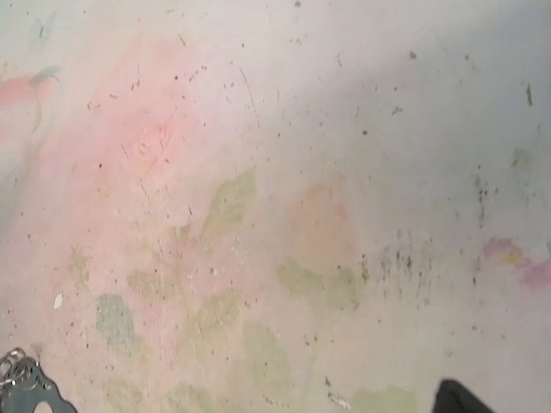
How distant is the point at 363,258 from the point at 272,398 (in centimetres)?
8.7

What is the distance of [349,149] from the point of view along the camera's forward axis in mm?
272

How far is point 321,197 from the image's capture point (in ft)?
0.894

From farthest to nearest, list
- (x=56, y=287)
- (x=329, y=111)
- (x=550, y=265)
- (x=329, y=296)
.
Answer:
(x=56, y=287) > (x=329, y=111) > (x=329, y=296) > (x=550, y=265)

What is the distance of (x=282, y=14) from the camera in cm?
31.5

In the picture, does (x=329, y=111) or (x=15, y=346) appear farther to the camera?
(x=15, y=346)

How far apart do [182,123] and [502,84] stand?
0.206m

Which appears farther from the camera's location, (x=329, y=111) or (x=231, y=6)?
(x=231, y=6)

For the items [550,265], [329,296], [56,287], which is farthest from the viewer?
[56,287]

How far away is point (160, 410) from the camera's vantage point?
28.9cm

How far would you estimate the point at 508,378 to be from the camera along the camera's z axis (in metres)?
0.220

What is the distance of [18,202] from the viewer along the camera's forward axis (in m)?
0.402

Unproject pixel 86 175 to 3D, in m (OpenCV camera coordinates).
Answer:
(-0.164, -0.025, 0.368)

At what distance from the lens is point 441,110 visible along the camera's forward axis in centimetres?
25.4

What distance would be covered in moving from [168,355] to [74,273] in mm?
111

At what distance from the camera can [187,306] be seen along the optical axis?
29.6 cm

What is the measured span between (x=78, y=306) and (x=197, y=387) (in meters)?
0.123

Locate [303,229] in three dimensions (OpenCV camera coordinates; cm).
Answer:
(1.4, 1.1, 27.3)

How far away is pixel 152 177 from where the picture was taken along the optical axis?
0.335 m

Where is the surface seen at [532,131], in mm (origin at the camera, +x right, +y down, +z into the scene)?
(120, -36, 234)

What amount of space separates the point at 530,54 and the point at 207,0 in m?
0.229

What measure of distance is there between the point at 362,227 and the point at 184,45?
202 millimetres

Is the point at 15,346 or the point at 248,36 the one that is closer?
the point at 248,36
